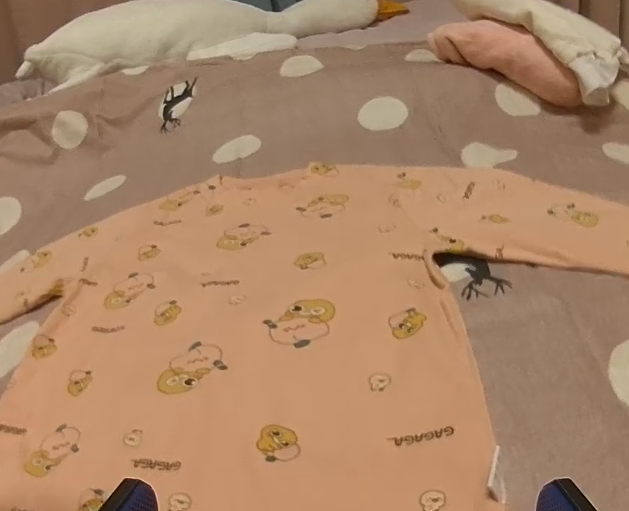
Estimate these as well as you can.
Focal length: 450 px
What's the z-distance of the peach knit shirt at column 278, row 376 from the camera? Tell me briefly.
Answer:
Around 0.215 metres.
Depth-wise, the bed at column 608, row 319 or the soft white goose plush at column 206, row 29: which comes first? Tell me briefly.
Answer:
Looks like the bed.
Depth estimate for the point at column 512, row 413, please. Tell me briefly.
Answer:
Somewhere near 0.170 metres.
Answer this for the image: the point at column 63, row 315 closer to the camera than the point at column 177, row 505? Answer yes or no.
Answer:
No.
Check if the point at column 296, row 254 is closer to camera than the point at column 333, row 132. Answer yes or no.
Answer:
Yes.
I want to know how far the point at column 441, row 502 is from the camera. Tell me briefly.
Answer:
I'd say 0.142 metres.
How far away from the viewer does the point at column 309, row 107 sit? Tell me briefly.
Answer:
Around 0.583 metres.
